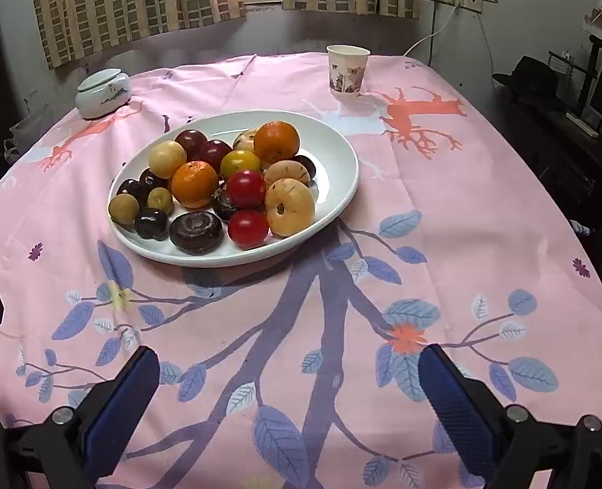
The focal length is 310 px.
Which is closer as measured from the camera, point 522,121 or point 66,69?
point 522,121

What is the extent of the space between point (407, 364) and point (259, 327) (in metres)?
0.104

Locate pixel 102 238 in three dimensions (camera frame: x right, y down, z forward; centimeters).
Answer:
(-20.3, -0.8, 27.4)

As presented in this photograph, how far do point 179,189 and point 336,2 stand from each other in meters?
0.938

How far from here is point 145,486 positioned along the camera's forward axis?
0.128m

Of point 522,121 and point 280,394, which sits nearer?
point 280,394

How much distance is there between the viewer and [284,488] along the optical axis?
0.137m

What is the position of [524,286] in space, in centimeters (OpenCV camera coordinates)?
(19.1, 3.3, 21.6)

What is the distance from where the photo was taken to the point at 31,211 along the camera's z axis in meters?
0.321

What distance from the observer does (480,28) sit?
0.879 metres

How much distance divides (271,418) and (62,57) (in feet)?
5.119

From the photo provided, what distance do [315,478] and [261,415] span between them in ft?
0.168

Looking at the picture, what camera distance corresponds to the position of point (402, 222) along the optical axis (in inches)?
10.45

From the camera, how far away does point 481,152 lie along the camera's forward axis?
1.135 ft

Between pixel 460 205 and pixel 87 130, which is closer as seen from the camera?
pixel 460 205

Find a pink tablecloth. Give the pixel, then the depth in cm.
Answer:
[473, 242], 24.9 cm

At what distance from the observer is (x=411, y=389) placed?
173 mm

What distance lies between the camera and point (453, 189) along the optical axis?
0.299m
